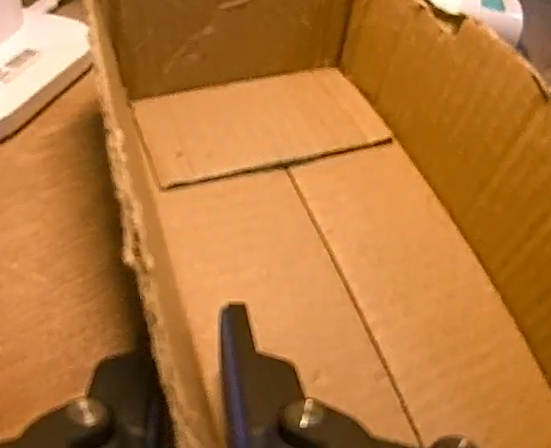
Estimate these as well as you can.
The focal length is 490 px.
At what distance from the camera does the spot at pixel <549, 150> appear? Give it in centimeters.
13.6 cm
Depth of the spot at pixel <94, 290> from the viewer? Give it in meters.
0.144 m
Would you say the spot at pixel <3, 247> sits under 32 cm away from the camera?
yes
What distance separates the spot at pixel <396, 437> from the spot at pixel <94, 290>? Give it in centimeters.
10.1 cm
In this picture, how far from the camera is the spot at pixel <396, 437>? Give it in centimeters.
12.8 cm
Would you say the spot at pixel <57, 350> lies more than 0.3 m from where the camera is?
no
